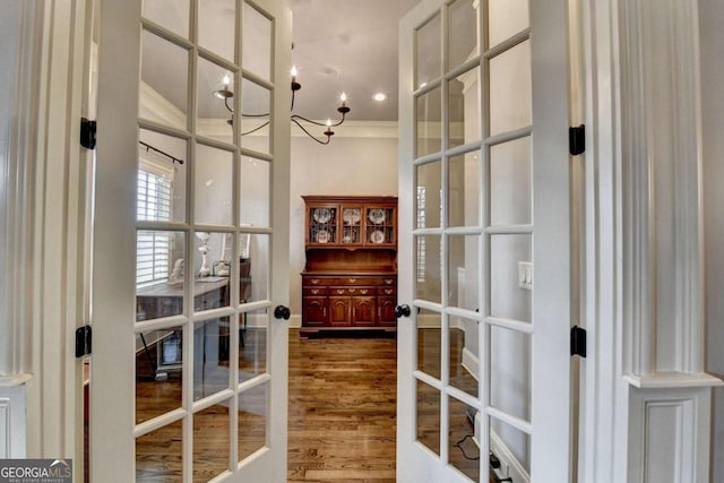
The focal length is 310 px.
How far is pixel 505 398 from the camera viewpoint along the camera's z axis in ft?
3.88

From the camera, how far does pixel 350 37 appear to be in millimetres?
2660

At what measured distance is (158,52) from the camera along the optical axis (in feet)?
3.62

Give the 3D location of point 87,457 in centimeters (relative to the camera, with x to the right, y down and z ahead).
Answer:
(-94, 74, 106)

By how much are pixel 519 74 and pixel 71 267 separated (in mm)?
1615

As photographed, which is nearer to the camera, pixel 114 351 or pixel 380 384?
pixel 114 351

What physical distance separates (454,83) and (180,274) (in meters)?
1.36

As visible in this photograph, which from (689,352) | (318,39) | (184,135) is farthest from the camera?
(318,39)

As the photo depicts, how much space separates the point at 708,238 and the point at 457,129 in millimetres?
874

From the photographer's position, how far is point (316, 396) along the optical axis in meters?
2.57

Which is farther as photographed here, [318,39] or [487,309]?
[318,39]

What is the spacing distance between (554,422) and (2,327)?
159 cm

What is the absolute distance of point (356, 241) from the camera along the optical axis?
4.45 metres

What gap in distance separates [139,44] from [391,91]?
3035mm

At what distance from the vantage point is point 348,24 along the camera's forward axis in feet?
8.18

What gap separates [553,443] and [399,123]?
1.41 meters

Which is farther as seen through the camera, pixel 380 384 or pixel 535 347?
pixel 380 384

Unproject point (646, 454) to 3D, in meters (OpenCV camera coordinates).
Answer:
(0.74, 0.55, 0.81)

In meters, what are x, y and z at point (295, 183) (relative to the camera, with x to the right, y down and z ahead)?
(-1.00, -0.87, 4.69)

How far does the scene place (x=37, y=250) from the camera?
843 mm

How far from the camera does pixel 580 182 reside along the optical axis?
3.05 feet

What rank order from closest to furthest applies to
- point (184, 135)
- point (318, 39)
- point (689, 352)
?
point (689, 352)
point (184, 135)
point (318, 39)

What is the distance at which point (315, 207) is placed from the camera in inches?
173
